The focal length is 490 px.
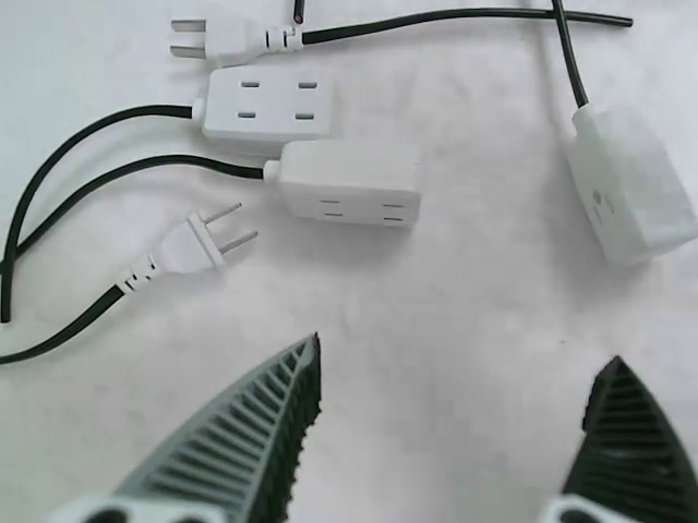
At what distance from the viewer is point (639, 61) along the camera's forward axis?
0.565ft

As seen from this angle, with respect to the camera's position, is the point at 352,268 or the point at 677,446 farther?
the point at 352,268

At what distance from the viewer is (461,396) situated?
0.17m

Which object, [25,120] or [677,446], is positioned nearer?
[677,446]

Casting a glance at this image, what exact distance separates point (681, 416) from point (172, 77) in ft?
0.71

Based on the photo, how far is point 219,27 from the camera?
184 millimetres

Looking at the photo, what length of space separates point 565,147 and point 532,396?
87 mm

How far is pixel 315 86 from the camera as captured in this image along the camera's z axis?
17.0cm

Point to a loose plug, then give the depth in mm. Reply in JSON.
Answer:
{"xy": [197, 245], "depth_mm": 171}

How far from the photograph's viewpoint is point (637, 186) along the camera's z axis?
149 millimetres

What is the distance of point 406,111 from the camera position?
182 millimetres

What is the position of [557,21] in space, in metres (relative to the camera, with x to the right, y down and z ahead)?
(0.077, -0.082, 0.174)

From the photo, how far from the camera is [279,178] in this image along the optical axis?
15.9cm

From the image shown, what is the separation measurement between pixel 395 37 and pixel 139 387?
15.9 cm

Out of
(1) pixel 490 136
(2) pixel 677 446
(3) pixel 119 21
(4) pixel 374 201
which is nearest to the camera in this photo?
(2) pixel 677 446

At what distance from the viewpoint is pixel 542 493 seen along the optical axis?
6.50 inches

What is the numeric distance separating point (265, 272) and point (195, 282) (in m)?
0.03

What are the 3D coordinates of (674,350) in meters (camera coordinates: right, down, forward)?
(0.112, 0.031, 0.165)
